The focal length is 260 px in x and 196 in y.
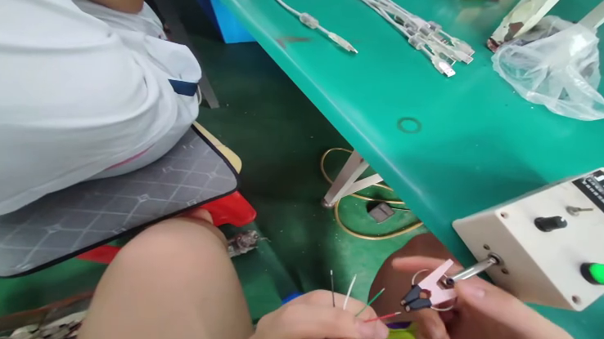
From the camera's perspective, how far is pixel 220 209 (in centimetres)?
84.2

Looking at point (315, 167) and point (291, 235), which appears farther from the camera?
point (315, 167)

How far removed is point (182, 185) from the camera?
51.3 centimetres

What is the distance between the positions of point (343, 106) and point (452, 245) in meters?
0.22

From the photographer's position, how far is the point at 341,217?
40.01 inches

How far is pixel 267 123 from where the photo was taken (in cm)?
123.8

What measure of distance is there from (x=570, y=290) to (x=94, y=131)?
0.52 meters

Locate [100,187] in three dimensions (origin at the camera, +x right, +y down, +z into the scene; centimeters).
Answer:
(-32.3, 4.0, 51.3)

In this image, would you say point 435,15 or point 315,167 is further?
point 315,167

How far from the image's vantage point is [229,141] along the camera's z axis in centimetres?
129.2

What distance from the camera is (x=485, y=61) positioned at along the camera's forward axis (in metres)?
0.37

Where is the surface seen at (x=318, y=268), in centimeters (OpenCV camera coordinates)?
(6.5, 47.1, 92.7)

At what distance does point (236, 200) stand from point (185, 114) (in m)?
0.48

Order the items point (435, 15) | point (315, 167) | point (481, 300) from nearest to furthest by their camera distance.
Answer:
point (481, 300) → point (435, 15) → point (315, 167)

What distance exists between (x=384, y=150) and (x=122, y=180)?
46.7 centimetres

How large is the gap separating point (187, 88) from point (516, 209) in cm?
53.8

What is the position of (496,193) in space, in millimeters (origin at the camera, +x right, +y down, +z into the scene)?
(203, 35, 231)

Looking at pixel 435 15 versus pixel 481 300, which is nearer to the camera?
pixel 481 300

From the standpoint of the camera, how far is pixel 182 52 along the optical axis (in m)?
0.46

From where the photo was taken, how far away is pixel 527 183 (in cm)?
24.0

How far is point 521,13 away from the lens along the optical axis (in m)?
0.34

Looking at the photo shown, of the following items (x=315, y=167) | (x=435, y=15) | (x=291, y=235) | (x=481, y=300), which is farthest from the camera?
(x=315, y=167)

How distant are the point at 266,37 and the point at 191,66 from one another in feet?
0.60
